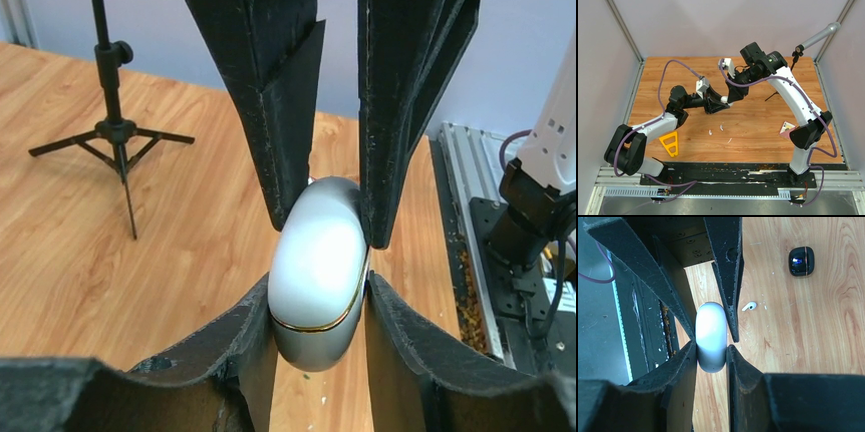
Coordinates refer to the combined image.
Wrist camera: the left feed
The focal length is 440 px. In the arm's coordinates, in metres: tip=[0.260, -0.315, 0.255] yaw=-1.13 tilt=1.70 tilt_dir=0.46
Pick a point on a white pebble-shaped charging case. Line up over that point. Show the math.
White pebble-shaped charging case: at (318, 270)
Spot straight below the gripper: (323, 280)
Offset right in the image ≈ -0.006 m
Offset up in the image ≈ -0.027 m (measured in the arm's xy plane; from this camera angle, the point appears above the landing spot)
Image right, in the arm's axes = (cos(yaw), sin(yaw)) = (cos(-1.13), sin(-1.13)) = (0.427, -0.904)
Image up, in the arm's axes = (-sin(yaw), cos(yaw)) = (0.904, 0.427)
Move = offset right × image right + offset up × image up = -0.006 × (0.427, -0.904) + (-0.027) × (0.904, 0.427) = (-0.027, -0.006) m
Goal = tip + move = (0.260, -0.315) + (-0.027, -0.006) = (0.233, -0.321) m
Distance to move = √((-0.027)² + (-0.006)²) = 0.028 m
Lined up to begin with (within 0.02 m)? 0.028 ≥ 0.02, so no
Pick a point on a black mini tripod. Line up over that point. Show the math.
Black mini tripod: at (113, 136)
Spot straight below the gripper: (323, 280)
Offset right in the image ≈ -0.207 m
Offset up in the image ≈ 0.311 m
Image right, in the arm's axes = (cos(yaw), sin(yaw)) = (cos(-1.13), sin(-1.13)) = (0.427, -0.904)
Image up, in the arm's axes = (-sin(yaw), cos(yaw)) = (0.904, 0.427)
Move = offset right × image right + offset up × image up = -0.207 × (0.427, -0.904) + 0.311 × (0.904, 0.427) = (0.193, 0.320) m
Goal = tip + move = (0.260, -0.315) + (0.193, 0.320) = (0.453, 0.005) m
Distance to move = √(0.193² + 0.320²) = 0.374 m
Lined up to begin with (within 0.02 m)? 0.374 ≥ 0.02, so no
